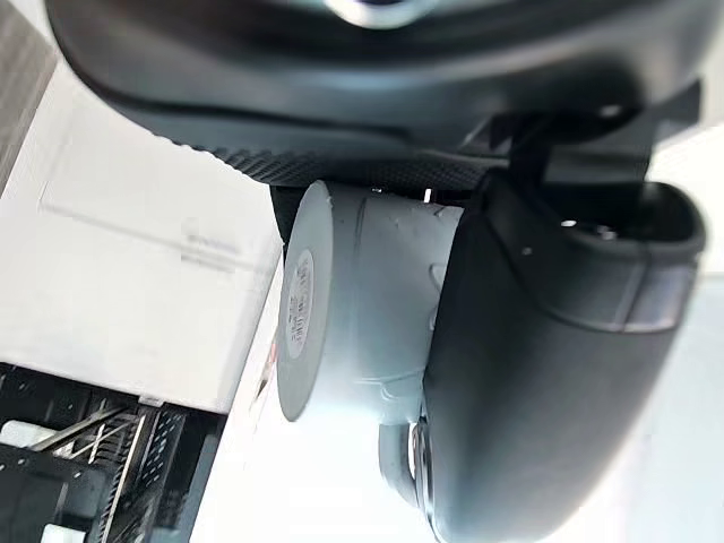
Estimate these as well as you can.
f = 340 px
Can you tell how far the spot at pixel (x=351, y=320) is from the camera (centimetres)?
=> Approx. 7.1 centimetres.
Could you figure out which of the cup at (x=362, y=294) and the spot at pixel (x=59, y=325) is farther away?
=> The spot at pixel (x=59, y=325).
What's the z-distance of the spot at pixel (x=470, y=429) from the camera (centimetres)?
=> Approx. 6.2 centimetres.
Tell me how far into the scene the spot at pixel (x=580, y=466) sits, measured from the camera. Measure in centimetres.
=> Approx. 5.7 centimetres.
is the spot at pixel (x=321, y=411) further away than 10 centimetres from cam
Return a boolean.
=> False
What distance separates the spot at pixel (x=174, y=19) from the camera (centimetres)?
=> Approx. 3.9 centimetres.
